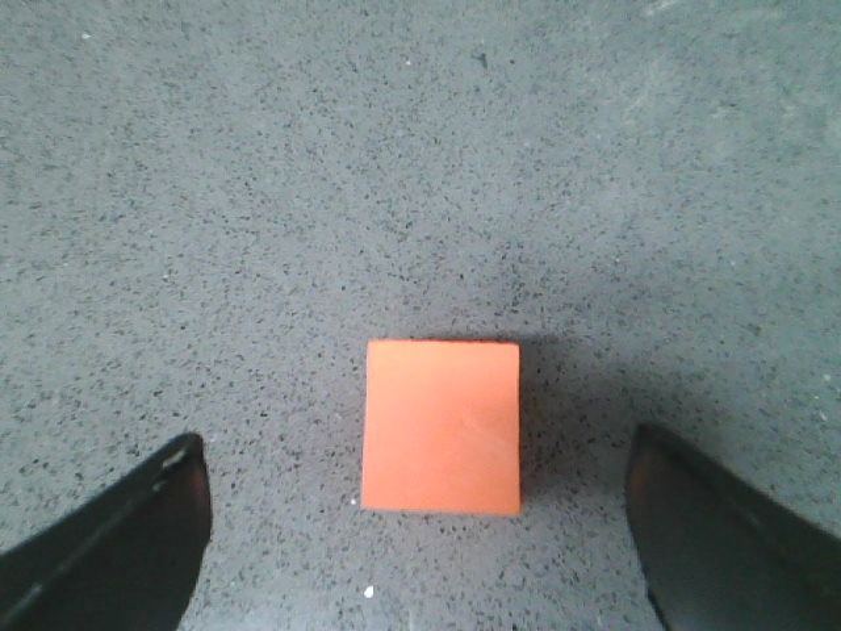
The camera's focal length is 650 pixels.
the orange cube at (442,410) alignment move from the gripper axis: Right by 0.6 cm, then down by 5.4 cm.
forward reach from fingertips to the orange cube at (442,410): 11.6 cm.
